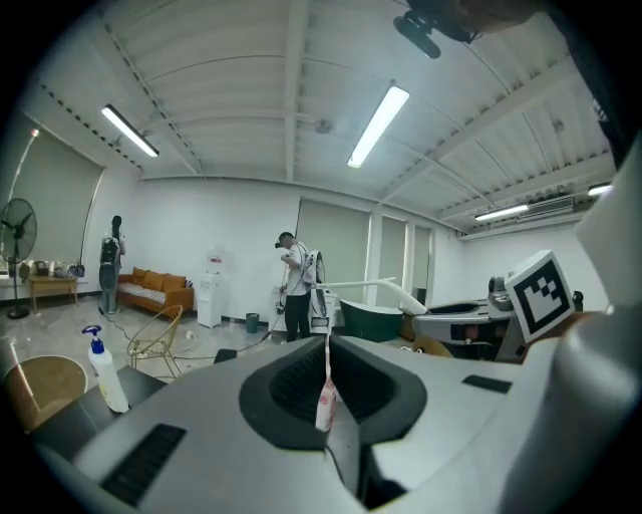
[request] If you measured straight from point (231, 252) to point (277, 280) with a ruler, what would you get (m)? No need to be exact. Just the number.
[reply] 1.0
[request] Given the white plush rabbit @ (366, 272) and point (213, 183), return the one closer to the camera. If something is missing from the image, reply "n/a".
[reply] n/a
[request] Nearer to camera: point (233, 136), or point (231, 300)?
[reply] point (233, 136)
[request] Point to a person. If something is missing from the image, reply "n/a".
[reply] (293, 286)
